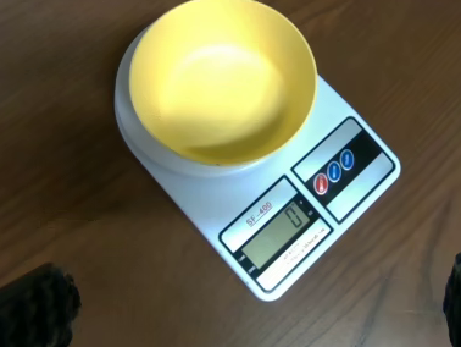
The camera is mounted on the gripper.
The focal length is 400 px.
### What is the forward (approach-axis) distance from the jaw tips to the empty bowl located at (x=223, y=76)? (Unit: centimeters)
21.9 centimeters

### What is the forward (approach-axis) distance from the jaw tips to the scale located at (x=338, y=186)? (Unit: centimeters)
18.8 centimeters

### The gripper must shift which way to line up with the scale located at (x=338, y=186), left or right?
Right

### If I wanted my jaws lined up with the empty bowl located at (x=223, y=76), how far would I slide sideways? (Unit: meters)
0.028 meters left

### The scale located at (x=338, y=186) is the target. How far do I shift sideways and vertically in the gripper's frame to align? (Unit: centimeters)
5.9 centimeters right / 9.0 centimeters down

